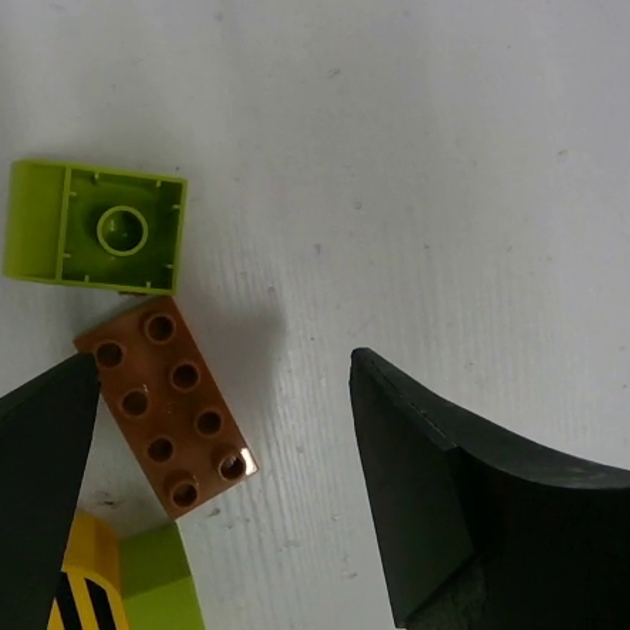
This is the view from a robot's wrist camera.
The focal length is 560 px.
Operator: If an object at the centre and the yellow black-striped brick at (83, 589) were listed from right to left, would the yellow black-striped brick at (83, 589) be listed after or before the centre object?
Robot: after
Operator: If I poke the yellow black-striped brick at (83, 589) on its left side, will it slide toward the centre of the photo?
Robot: yes
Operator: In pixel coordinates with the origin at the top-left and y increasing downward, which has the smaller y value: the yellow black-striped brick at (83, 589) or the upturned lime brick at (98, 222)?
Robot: the upturned lime brick
